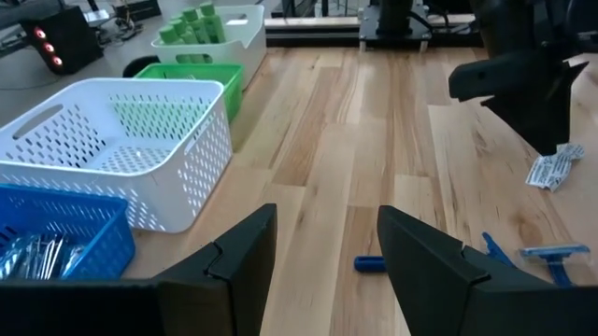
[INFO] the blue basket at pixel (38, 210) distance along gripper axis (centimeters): 15
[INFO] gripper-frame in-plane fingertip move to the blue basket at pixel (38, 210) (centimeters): 25 to the left / 7 down
